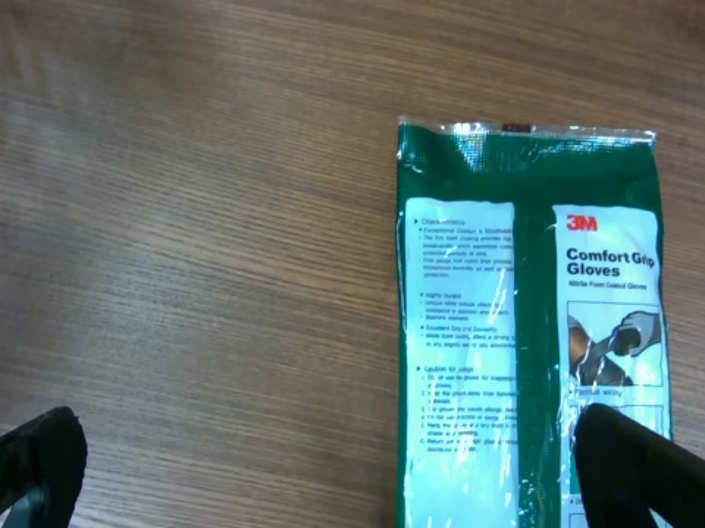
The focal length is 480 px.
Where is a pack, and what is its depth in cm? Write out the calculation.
Location: (535, 336)
Endpoints: (402, 323), (664, 322)
Size in the image = √((664 - 402)² + (323 - 322)²) = 262 px
True size ≈ 12.8 cm
Depth = focal length · true size / size in the image = 480 · 12.8 / 262 = 23.5 cm
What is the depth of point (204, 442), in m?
0.222
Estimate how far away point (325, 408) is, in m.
0.227
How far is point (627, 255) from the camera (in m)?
0.232
